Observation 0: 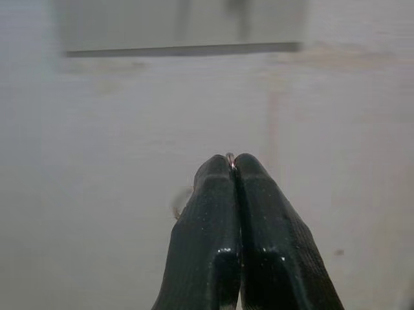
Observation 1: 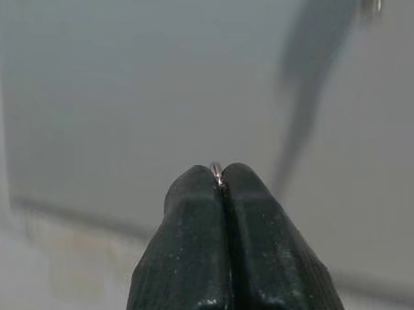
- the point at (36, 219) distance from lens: 186mm
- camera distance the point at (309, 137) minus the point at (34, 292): -73mm
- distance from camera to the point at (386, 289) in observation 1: 128mm
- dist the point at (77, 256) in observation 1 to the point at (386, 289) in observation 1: 136mm
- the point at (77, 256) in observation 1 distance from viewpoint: 181mm
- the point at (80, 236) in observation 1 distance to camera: 177mm
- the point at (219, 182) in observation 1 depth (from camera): 87mm
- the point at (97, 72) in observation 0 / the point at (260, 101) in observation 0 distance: 219mm
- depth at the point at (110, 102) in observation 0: 352mm
